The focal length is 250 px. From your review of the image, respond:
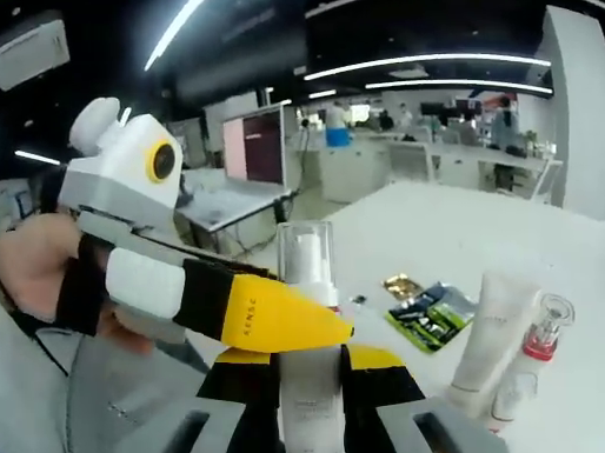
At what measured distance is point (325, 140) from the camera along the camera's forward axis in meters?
3.29

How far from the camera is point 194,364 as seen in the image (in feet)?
1.07

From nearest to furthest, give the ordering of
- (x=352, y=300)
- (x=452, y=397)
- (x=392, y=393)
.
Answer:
(x=392, y=393) → (x=452, y=397) → (x=352, y=300)

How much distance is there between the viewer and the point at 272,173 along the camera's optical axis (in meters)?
0.70

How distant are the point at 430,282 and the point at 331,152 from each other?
2746 millimetres

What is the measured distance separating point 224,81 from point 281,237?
692 mm

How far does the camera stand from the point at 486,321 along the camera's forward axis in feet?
0.54

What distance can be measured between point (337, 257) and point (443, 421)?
55.6 centimetres

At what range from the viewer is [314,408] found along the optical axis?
91 millimetres

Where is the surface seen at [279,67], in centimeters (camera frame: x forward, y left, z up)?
(49.1, 5.6, 36.6)

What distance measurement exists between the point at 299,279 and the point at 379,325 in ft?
1.03

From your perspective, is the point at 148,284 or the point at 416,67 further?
the point at 416,67

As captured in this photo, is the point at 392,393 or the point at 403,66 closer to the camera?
the point at 392,393

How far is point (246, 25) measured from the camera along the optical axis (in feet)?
1.62

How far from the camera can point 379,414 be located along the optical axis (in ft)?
0.17

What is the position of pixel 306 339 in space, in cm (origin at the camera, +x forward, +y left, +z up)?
(8.6, -0.1, -4.2)

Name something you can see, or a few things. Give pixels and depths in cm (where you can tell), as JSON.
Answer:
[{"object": "red-collared bottle", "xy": [531, 354]}, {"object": "white tube", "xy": [491, 342], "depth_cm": 16.4}]

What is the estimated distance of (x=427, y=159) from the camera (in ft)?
5.76
